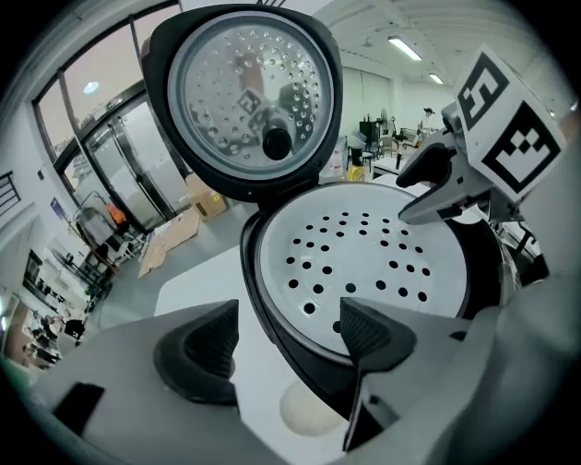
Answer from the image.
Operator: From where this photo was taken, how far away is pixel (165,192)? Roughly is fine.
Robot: 217 centimetres
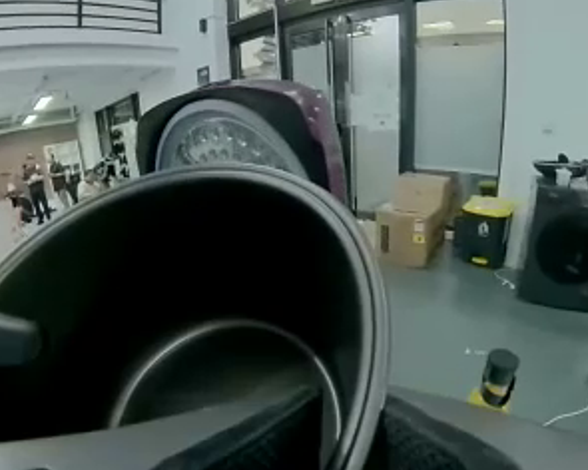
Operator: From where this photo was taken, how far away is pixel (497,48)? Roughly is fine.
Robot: 207 centimetres
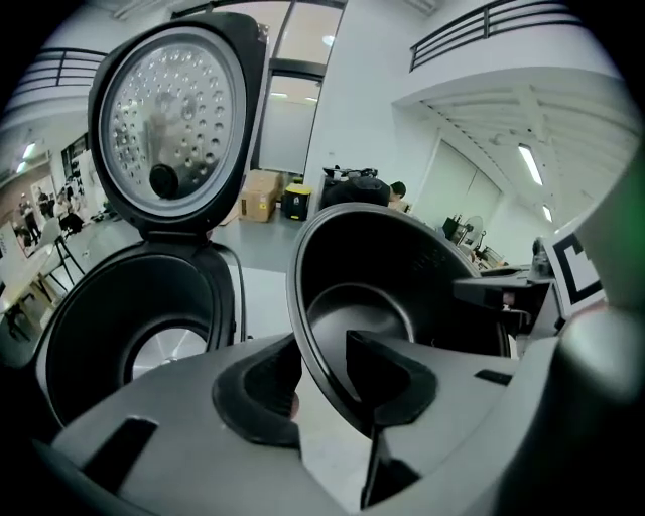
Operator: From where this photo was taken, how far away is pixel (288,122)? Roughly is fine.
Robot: 208 centimetres
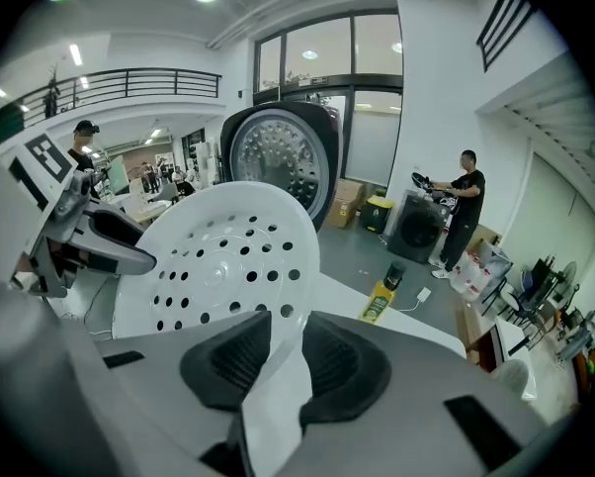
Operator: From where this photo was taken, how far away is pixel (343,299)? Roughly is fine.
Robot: 45 centimetres
